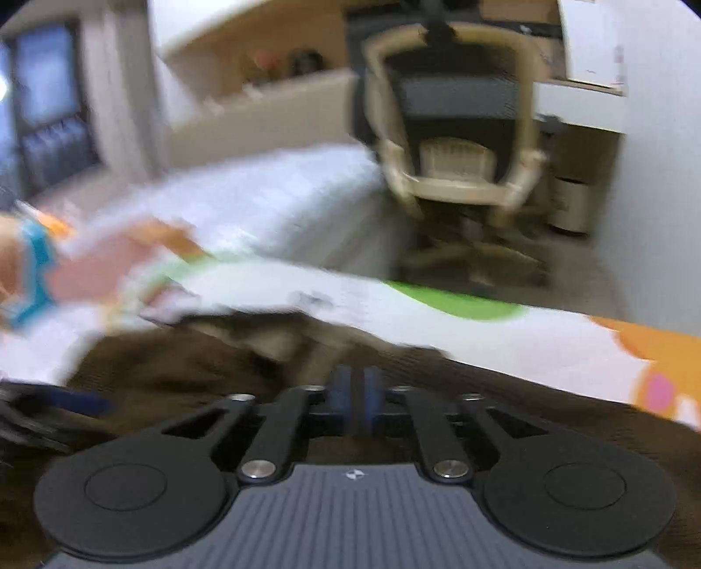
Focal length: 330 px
> Can you measure the spot at (x=395, y=399) to the spot at (x=491, y=195)? (in centimetres)
It's about 83.9 centimeters.
> If you measured from the camera, would the spot at (x=491, y=35) or the spot at (x=594, y=197) be closer?
That's the spot at (x=491, y=35).
> camera to the spot at (x=491, y=195) distance pls
(in centimetres)
Depth: 79.2 centimeters.
